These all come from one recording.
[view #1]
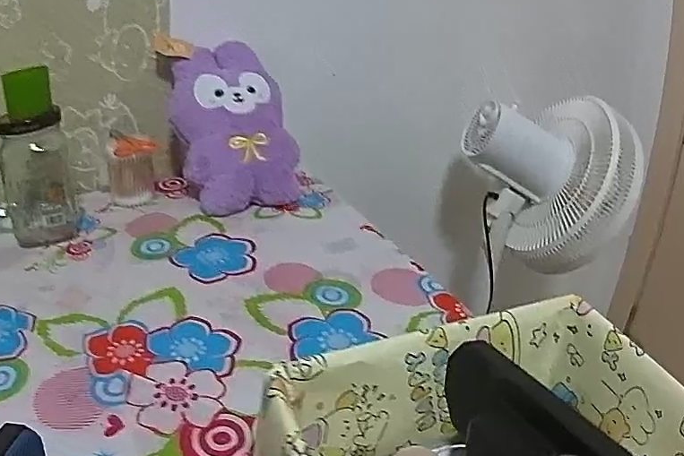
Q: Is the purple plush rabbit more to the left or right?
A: left
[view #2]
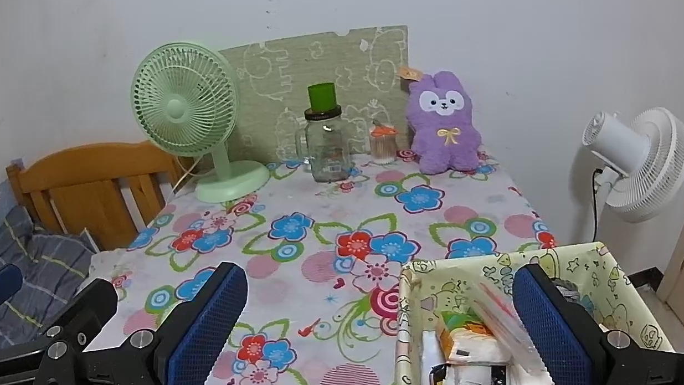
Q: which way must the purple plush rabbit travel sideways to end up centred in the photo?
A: left
